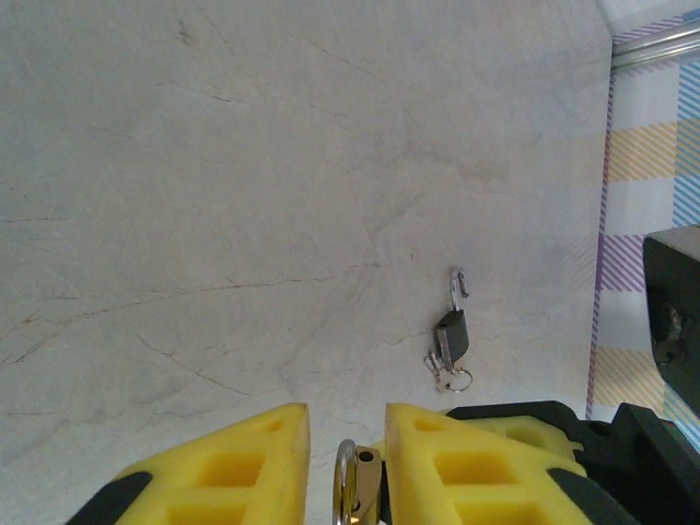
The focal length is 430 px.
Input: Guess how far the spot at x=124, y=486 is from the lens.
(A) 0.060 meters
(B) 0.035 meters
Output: (A)
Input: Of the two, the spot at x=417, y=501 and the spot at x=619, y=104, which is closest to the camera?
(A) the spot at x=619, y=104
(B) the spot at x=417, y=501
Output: (B)
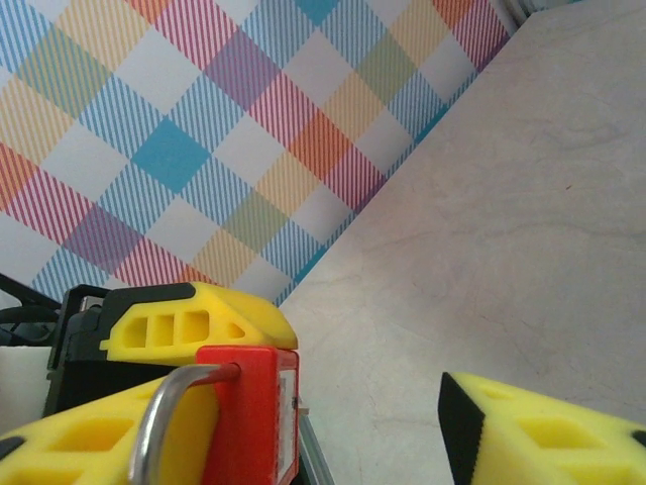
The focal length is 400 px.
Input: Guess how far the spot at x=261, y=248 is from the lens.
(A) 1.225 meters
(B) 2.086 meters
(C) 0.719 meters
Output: (C)
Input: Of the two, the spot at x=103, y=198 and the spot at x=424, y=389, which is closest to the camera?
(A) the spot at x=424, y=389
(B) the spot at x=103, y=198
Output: (A)
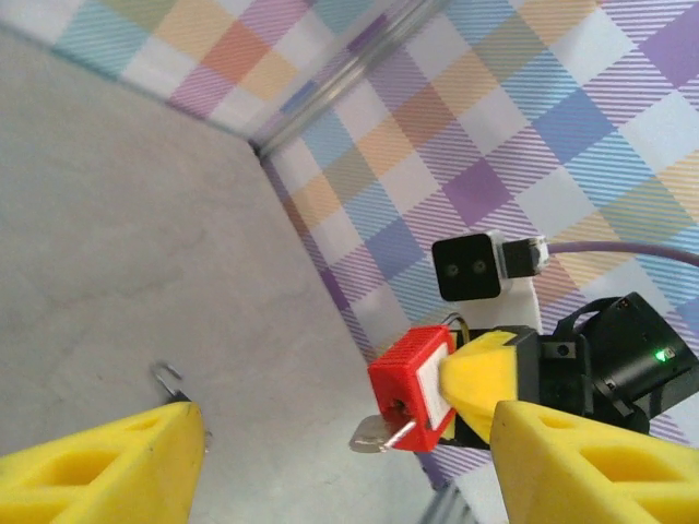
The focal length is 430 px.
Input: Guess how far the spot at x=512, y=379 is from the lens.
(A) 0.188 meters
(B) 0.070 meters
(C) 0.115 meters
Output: (A)
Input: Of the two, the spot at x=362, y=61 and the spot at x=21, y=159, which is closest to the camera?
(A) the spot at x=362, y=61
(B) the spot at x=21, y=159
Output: (B)
